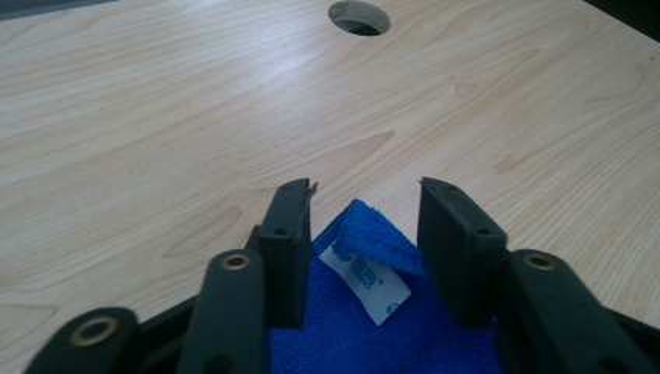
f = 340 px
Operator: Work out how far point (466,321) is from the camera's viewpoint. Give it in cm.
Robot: Roughly 8 centimeters from the viewpoint.
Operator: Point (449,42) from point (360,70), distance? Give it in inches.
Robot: approx 3 inches
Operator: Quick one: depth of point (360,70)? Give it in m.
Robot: It's 0.22 meters away.
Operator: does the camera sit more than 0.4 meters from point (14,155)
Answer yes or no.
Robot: no
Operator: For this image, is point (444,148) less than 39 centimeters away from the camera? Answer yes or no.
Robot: yes
